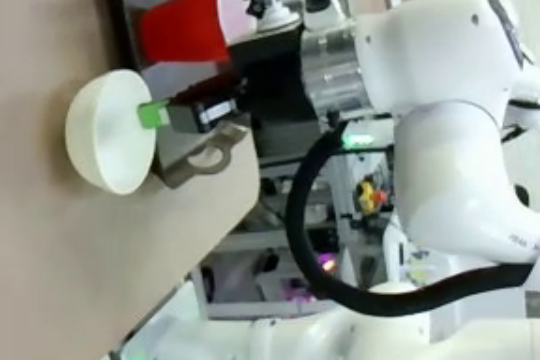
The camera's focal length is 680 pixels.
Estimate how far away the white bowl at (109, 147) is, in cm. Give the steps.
Actual size ≈ 10.8 cm
Edges: (111, 72), (111, 192)
Apparent size = 192 - 72 = 120 px
Distance = focal length × actual size / apparent size = 680 × 10.8 / 120 = 61.2 cm
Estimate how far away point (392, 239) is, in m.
2.468
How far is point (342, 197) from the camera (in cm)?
232.9
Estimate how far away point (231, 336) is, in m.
0.937
